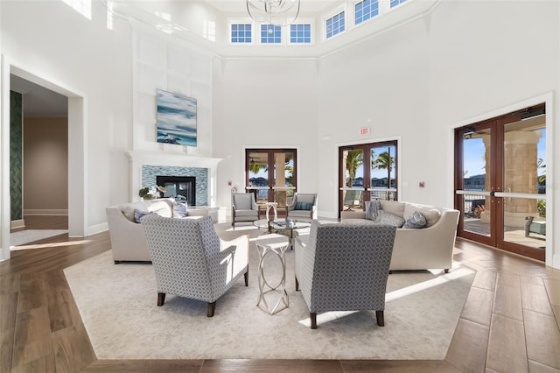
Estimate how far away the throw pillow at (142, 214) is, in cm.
403.5
